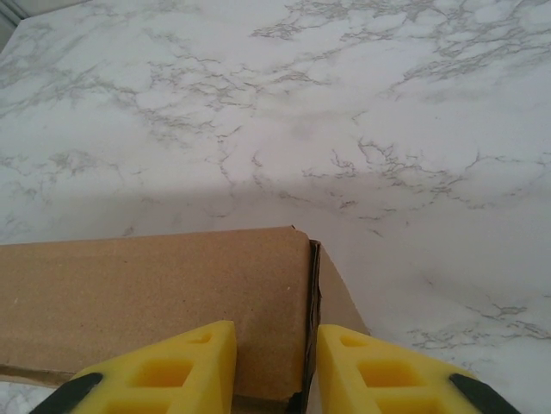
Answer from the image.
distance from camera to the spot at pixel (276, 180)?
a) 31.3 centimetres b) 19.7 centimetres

a) 31.3 centimetres

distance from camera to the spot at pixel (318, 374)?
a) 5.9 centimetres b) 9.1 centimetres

b) 9.1 centimetres

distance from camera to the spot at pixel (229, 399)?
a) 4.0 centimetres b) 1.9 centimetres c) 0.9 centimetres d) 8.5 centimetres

d) 8.5 centimetres

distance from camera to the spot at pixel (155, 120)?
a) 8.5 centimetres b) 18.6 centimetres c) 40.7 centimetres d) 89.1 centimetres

c) 40.7 centimetres

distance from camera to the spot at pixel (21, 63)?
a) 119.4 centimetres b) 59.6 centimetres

b) 59.6 centimetres

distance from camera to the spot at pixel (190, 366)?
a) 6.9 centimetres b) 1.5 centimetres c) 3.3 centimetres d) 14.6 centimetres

a) 6.9 centimetres

